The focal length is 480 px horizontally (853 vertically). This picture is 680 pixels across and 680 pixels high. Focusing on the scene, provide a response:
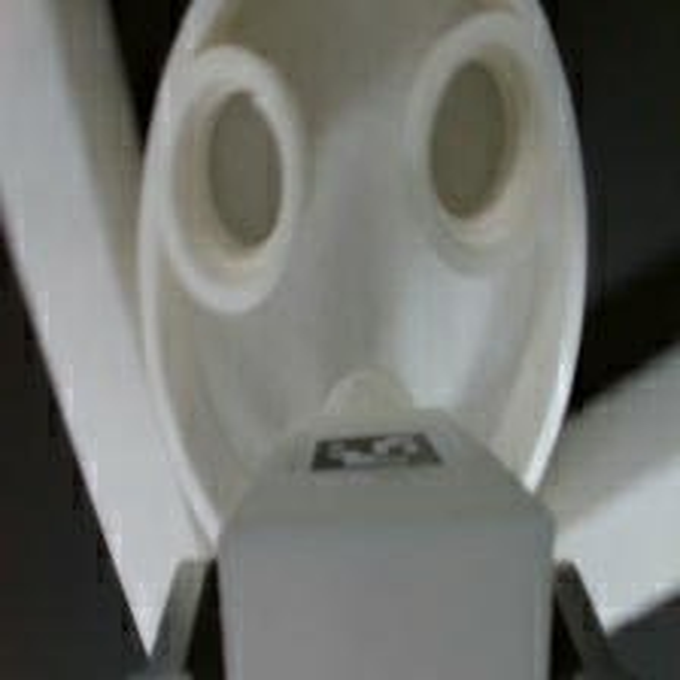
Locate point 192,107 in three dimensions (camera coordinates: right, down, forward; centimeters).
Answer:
(-3.4, -2.9, 10.8)

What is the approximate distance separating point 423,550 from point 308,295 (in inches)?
2.94

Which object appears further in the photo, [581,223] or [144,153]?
[144,153]

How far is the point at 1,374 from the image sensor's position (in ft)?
0.463

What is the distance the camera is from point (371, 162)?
0.409ft

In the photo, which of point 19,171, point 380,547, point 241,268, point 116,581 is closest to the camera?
point 380,547

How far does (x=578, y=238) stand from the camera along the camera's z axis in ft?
0.357

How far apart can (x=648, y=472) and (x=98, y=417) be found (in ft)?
0.432

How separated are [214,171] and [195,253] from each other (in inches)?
0.51

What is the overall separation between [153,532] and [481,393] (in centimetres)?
8.7

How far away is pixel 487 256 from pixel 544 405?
2.5 centimetres

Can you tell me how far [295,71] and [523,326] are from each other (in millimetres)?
68

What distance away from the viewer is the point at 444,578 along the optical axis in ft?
0.201

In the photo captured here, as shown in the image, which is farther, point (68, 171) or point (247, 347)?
point (247, 347)

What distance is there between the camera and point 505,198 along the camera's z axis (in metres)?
0.123

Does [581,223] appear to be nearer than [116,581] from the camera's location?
Yes

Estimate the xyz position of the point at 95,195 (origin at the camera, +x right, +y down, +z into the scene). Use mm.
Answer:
(-55, -17, 106)

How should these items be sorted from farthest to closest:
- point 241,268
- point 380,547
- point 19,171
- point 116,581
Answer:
point 116,581 > point 241,268 > point 19,171 > point 380,547

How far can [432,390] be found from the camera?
0.133 m

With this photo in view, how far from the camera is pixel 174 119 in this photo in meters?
0.103

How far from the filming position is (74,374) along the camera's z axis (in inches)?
4.37

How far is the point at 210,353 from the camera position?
0.131m

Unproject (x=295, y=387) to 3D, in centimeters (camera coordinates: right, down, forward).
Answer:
(-1.4, 0.8, 13.4)
